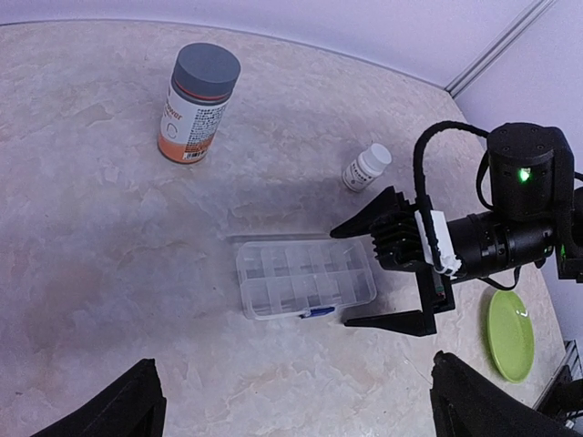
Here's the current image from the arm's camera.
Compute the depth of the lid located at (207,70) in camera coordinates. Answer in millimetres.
217
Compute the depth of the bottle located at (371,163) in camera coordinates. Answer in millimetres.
345
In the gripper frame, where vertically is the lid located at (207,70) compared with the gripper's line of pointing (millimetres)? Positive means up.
+91
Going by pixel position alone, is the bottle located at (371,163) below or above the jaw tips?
above
